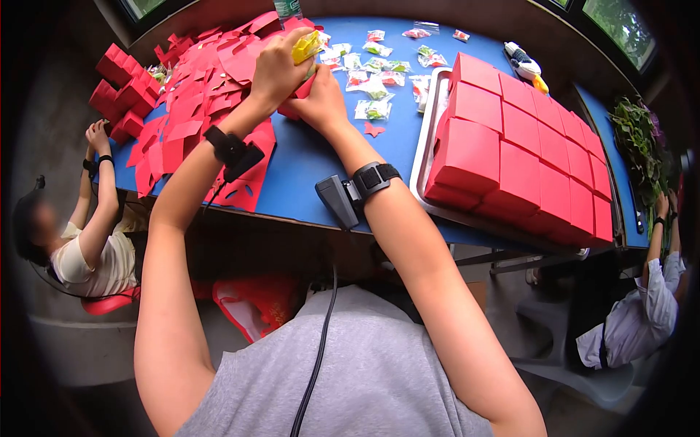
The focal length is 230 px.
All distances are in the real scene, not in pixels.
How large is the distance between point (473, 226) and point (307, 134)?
295 mm

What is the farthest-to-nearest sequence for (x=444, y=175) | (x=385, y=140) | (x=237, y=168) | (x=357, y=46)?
(x=357, y=46) > (x=385, y=140) > (x=237, y=168) > (x=444, y=175)

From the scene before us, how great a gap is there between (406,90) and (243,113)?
0.917 feet

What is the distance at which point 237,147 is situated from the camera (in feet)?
0.874

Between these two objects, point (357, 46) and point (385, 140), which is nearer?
point (385, 140)

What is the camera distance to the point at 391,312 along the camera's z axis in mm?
407

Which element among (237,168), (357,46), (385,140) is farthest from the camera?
(357,46)

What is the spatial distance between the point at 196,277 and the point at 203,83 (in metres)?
0.810

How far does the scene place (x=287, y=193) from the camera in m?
0.327

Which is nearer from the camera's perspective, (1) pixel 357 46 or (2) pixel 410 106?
(2) pixel 410 106

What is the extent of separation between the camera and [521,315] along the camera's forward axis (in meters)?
0.926

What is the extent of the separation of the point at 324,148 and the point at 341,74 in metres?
0.174

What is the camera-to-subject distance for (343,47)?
40.5 centimetres

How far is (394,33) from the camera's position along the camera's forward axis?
0.428 metres

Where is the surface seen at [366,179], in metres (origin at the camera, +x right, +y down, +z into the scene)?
(0.015, -0.034, 0.265)

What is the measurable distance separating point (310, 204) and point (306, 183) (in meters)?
0.033

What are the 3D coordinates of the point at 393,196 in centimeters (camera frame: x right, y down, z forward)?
(4.8, -1.4, 26.3)

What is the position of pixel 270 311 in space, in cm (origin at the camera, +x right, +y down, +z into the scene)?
(-31.0, 39.0, 74.1)

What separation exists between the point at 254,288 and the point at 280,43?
2.869ft

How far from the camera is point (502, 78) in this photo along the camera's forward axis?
264 millimetres

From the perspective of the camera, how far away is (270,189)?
32.9 centimetres

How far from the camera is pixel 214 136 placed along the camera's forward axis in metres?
0.241

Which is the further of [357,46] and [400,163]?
[357,46]
